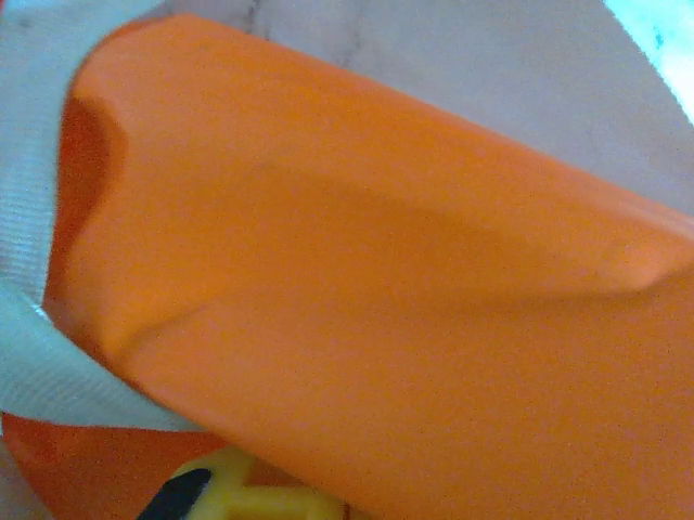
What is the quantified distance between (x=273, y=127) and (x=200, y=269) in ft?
0.10

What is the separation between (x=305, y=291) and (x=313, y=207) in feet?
0.06

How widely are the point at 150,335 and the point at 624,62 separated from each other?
9.7 cm

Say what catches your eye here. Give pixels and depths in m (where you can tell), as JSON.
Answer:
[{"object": "ribbon strip", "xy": [27, 217]}, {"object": "orange bag", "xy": [380, 272], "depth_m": 0.078}]

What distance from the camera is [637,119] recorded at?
78 millimetres

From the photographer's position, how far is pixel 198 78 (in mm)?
90

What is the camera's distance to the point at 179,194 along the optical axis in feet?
0.28

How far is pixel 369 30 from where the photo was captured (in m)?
0.09

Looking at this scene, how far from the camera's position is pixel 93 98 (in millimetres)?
90

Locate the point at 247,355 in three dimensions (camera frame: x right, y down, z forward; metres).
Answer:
(-0.017, 0.016, 0.073)

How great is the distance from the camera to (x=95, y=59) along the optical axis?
91 mm

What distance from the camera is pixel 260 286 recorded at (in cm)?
7.9

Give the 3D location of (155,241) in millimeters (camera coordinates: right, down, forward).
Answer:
(-38, -4, 84)

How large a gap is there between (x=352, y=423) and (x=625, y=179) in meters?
0.07

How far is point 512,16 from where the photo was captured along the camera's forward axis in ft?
0.25

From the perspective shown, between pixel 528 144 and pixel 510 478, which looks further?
pixel 528 144

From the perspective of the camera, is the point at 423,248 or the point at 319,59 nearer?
the point at 423,248
